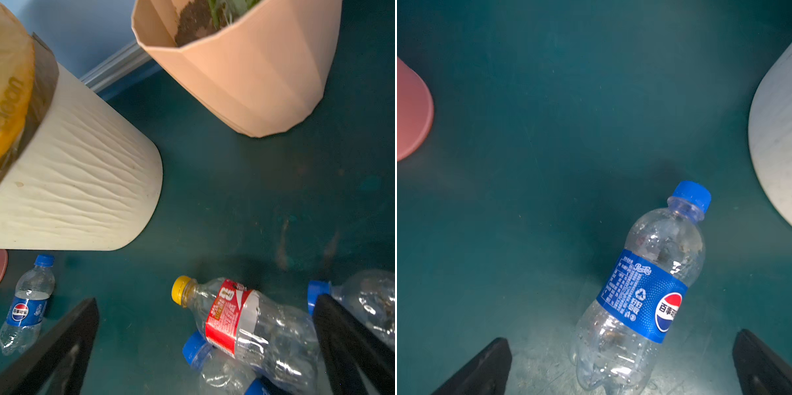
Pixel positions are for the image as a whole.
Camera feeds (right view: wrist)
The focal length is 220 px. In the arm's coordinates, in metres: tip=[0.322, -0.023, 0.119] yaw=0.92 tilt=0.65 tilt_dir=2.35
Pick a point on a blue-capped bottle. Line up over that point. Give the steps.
Blue-capped bottle: pixel (642, 290)
Spot straight below the gripper: (607, 315)
Error right in the picture ≈ 0.023 m
Error up in the picture ≈ 0.014 m
Picture right, in the arm's axes = (cos(yaw), sin(yaw)) = (cos(0.92), sin(0.92)) = (0.606, 0.796)
Picture up, in the arm's axes = (-sin(yaw), cos(yaw)) = (-0.796, 0.606)
Move = error right * picture right + error up * picture up = 0.023 * (0.606, 0.796) + 0.014 * (-0.796, 0.606) = (0.003, 0.027) m
Goal = tip + move = (0.322, -0.023) + (0.003, 0.027) = (0.325, 0.004) m
Distance to move = sqrt(0.003^2 + 0.027^2) = 0.027 m
Already lined up (within 0.02 m)? 0.027 >= 0.02, so no
